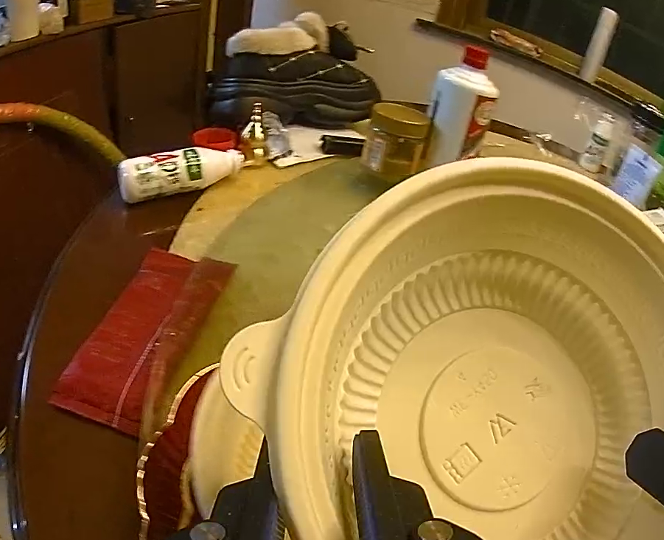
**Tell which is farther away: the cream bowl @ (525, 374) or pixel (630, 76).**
Pixel (630, 76).

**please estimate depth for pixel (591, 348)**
About 14.7 centimetres.

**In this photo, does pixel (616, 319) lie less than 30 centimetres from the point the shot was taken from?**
Yep.

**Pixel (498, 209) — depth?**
About 13.4 centimetres.

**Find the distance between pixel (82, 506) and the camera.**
About 22.1 centimetres.

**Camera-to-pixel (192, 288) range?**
About 35.4 centimetres.

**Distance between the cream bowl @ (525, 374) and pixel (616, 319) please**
About 4.1 centimetres.

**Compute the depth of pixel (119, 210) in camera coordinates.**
About 46.2 centimetres.

